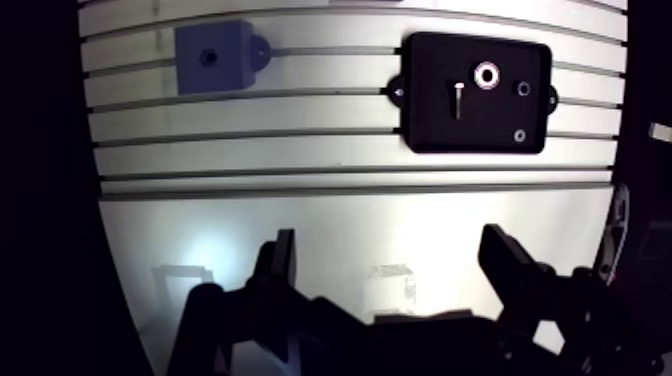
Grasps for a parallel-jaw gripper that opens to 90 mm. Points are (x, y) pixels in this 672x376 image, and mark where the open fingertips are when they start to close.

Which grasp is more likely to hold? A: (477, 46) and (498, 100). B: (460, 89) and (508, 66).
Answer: A

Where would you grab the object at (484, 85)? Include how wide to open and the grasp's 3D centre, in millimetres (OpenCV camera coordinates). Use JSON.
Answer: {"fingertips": [[482, 97], [485, 53]], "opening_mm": 57, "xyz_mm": [207, -148, 440]}

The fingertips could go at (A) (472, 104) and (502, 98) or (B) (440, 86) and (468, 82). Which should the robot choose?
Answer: B

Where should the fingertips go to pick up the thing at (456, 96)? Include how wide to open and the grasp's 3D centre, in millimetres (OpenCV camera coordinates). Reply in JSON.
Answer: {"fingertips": [[441, 91], [468, 88]], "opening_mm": 36, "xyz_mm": [166, -127, 446]}

